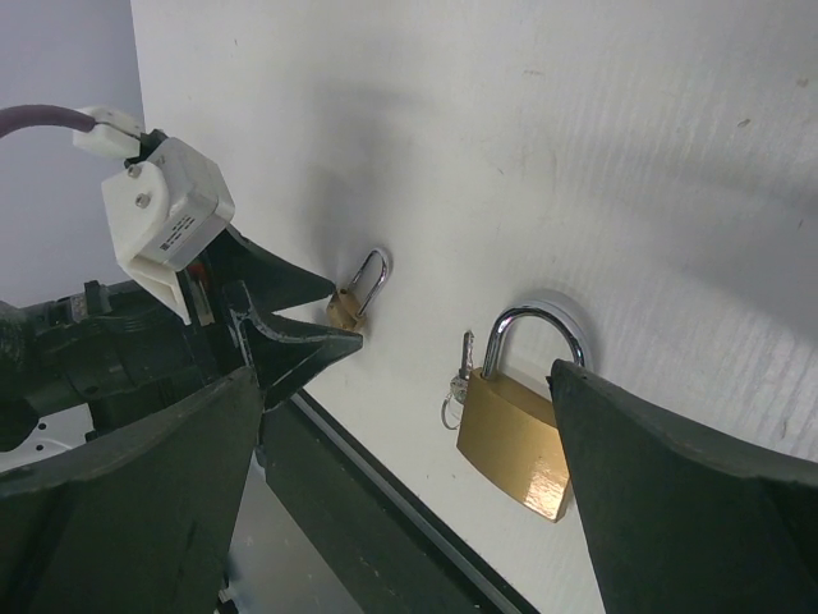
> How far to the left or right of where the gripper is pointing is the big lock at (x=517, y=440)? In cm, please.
right 5.2 cm
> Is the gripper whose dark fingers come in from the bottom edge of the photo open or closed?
Open
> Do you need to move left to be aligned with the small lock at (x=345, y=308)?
yes
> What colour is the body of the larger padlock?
The larger padlock's body is gold.
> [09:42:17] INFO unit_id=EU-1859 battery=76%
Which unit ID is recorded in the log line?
EU-1859
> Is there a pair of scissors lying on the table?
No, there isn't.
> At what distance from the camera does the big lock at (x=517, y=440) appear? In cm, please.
23.7 cm
